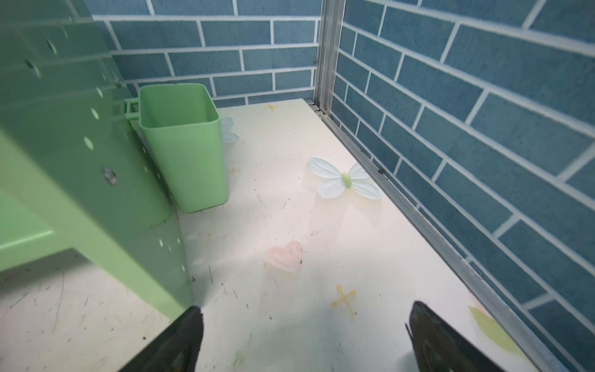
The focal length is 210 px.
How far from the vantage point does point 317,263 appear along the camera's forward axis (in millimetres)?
218

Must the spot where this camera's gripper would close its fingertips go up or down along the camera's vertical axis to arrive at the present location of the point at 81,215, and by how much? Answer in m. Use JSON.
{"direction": "up", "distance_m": 0.043}

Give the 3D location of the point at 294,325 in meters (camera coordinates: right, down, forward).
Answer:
(-0.007, 0.104, 0.179)

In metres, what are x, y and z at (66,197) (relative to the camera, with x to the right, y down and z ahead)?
(-0.082, 0.001, 0.073)

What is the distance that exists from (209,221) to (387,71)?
1.133 feet

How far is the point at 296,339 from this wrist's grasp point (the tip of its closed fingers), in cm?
9.9

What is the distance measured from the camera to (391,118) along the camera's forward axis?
36.0 cm

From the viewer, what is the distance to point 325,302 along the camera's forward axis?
19.3 centimetres

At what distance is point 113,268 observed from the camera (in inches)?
3.93

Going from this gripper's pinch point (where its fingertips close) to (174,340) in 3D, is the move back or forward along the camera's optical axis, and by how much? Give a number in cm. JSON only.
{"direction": "back", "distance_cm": 1.7}

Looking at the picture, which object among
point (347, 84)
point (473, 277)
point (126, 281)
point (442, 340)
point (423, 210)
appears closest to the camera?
point (442, 340)

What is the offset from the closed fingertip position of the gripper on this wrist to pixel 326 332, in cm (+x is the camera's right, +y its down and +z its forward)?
(2.1, 5.8, 8.3)

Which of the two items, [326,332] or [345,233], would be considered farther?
[345,233]

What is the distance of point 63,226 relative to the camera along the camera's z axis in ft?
0.256

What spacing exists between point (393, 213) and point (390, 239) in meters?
0.041

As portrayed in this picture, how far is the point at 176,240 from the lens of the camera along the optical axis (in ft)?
0.649

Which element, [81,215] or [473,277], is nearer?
[81,215]

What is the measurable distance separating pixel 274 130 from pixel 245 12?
195mm

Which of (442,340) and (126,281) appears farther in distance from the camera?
(126,281)

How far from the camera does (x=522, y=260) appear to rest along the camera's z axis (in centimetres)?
23.3

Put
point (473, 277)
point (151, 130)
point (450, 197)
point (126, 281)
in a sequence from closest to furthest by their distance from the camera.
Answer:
point (126, 281) → point (151, 130) → point (473, 277) → point (450, 197)

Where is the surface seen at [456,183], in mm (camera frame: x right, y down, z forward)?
(208, -15, 283)

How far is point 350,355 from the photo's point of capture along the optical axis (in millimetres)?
168

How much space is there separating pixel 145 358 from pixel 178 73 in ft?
1.472

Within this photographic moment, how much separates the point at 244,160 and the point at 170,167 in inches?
5.36

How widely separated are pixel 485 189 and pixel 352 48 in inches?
13.01

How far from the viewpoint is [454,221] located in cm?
29.8
